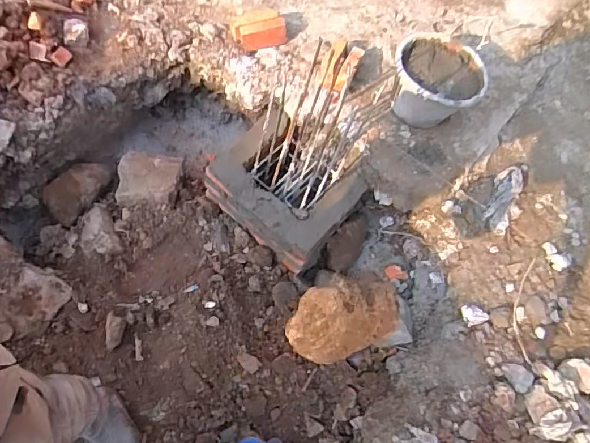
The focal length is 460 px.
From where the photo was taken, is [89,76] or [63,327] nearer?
[63,327]

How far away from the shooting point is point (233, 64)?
57.77 inches

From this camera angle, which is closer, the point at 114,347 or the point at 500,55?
the point at 114,347

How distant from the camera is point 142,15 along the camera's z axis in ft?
4.90

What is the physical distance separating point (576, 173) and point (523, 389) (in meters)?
0.69

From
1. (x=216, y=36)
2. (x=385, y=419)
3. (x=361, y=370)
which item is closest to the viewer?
(x=385, y=419)

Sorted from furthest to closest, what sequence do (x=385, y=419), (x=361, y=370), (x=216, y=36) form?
(x=216, y=36), (x=361, y=370), (x=385, y=419)

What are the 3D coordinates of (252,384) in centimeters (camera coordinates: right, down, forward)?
(-11.6, 44.2, 123.5)

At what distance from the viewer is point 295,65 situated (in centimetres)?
143.3

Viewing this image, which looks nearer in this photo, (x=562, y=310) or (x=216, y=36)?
(x=562, y=310)

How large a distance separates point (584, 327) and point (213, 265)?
1064 mm

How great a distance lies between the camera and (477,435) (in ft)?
3.57

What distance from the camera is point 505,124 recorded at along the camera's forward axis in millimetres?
1419

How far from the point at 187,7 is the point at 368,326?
1.26 m

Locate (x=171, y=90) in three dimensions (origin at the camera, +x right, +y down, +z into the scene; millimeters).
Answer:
(-425, -450, 1566)

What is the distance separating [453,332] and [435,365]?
10.0cm

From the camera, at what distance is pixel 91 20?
1.49 metres

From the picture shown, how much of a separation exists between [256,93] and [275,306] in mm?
667

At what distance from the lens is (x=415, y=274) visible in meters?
1.48

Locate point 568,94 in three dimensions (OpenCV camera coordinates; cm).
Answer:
(88.5, -41.1, 147.5)

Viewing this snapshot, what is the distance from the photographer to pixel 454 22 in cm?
146.3

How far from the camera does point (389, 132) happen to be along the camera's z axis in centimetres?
138.8

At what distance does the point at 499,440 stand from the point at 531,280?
0.45 meters
